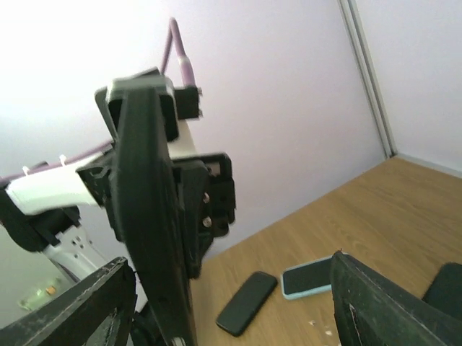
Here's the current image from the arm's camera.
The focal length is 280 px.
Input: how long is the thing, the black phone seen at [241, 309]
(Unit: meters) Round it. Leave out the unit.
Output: 0.15
